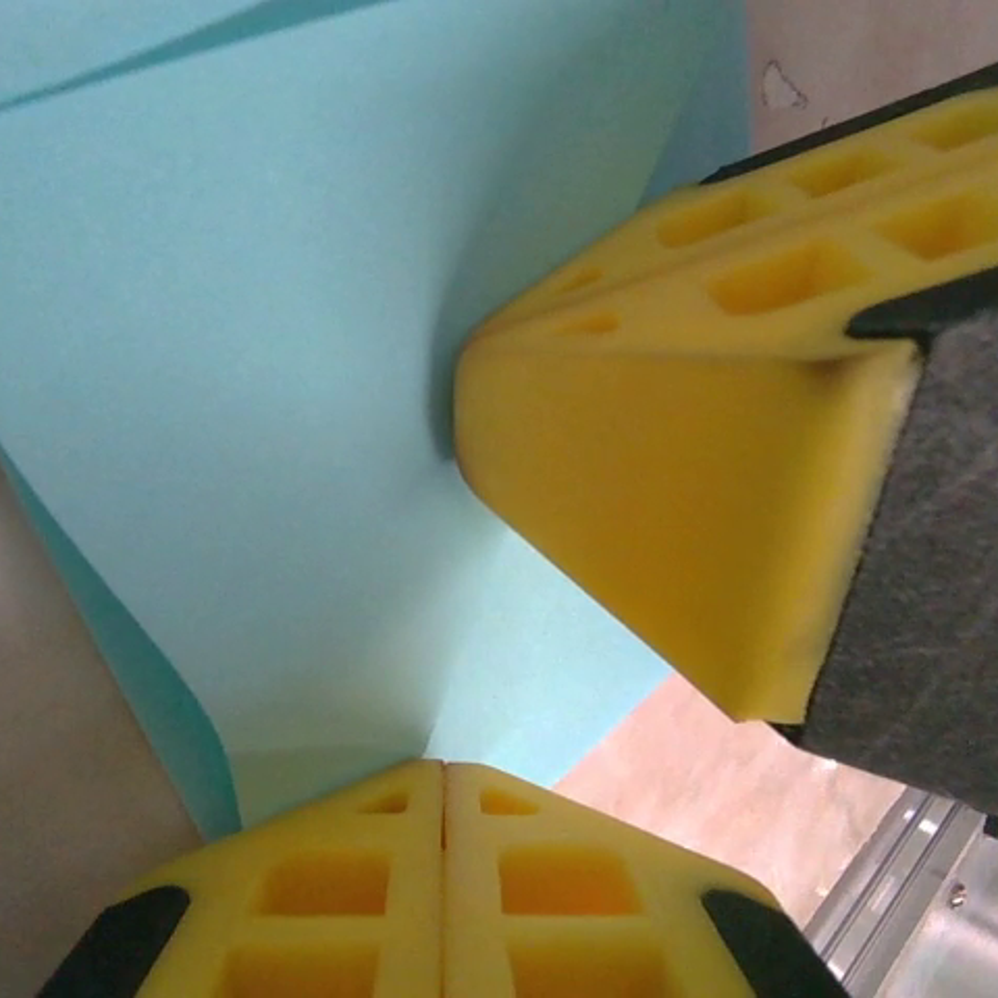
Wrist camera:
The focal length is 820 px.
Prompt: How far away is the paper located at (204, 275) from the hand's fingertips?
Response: ~6.3 cm

